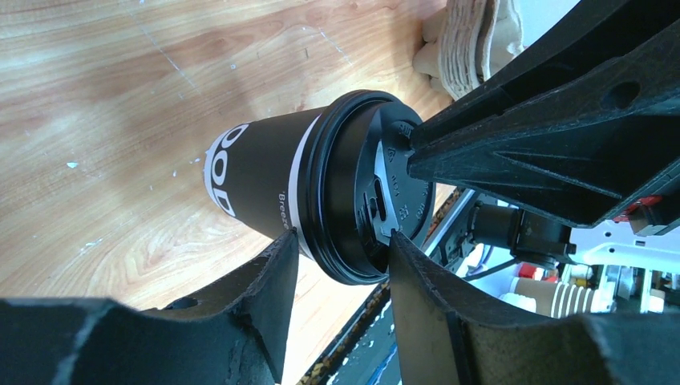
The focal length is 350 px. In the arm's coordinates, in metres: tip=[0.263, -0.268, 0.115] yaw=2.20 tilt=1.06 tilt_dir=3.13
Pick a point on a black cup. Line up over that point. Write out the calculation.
Black cup: pixel (305, 168)
Where the gripper would land: (343, 236)
Gap right in the picture ≈ -0.020 m
Gap up in the picture ≈ 0.029 m
Picture right, in the arm's axes = (cos(yaw), sin(yaw)) = (cos(2.20), sin(2.20)) = (-0.589, 0.808)
Picture up, in the arm's axes = (-sin(yaw), cos(yaw)) = (-0.808, -0.589)
Move = gap right * picture right + gap up * picture up = -0.020 * (-0.589, 0.808) + 0.029 * (-0.808, -0.589) = (-0.012, -0.033) m
Goal = tip + move = (0.263, -0.268) + (-0.012, -0.033) = (0.251, -0.301) m
Distance to move = sqrt((-0.012)^2 + (-0.033)^2) = 0.035 m
Lined up already (within 0.02 m)? 0.035 >= 0.02, so no
